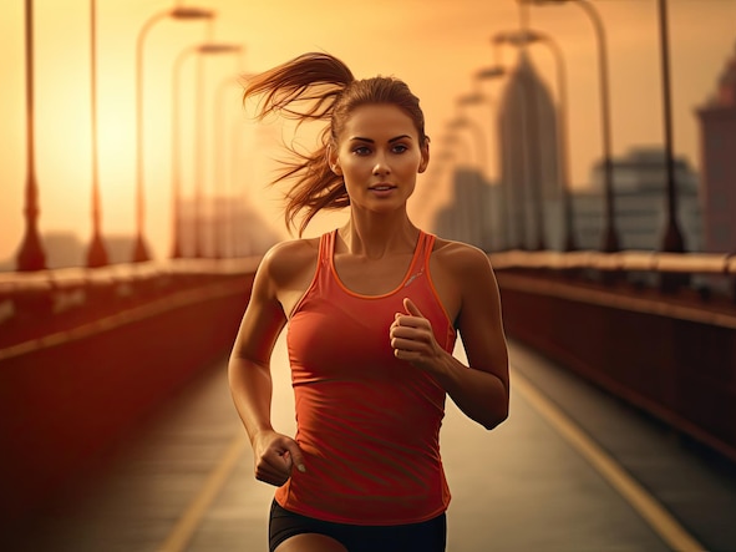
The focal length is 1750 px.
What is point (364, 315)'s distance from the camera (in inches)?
150

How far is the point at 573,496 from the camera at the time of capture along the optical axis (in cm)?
1200

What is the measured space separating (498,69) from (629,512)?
50.4 meters

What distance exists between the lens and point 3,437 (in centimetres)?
1048

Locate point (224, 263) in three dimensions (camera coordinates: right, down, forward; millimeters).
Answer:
(-5162, -449, 63048)

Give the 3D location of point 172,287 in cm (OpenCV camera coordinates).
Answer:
(-328, 19, 2937)

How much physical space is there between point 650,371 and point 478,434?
1899 mm

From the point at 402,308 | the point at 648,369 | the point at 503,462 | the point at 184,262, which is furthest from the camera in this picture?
the point at 184,262

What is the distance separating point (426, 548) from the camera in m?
3.96

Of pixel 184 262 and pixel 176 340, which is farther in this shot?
pixel 184 262

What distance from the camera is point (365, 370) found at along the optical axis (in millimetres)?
3799

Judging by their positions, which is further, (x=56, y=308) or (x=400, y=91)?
(x=56, y=308)

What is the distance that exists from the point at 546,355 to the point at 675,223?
3.56 metres

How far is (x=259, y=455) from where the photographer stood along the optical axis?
3770 millimetres

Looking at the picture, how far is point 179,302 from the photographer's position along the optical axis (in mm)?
24759

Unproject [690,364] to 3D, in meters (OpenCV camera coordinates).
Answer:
(2.75, 0.75, 14.88)

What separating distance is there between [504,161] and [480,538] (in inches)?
2532

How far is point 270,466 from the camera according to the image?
3706 millimetres

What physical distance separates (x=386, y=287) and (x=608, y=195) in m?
38.2

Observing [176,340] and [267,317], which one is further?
[176,340]

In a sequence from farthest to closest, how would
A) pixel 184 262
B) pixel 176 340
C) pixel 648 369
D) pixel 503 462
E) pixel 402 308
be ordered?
pixel 184 262, pixel 176 340, pixel 648 369, pixel 503 462, pixel 402 308

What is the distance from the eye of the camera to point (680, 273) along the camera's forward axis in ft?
58.3

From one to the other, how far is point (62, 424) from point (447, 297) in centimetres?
927
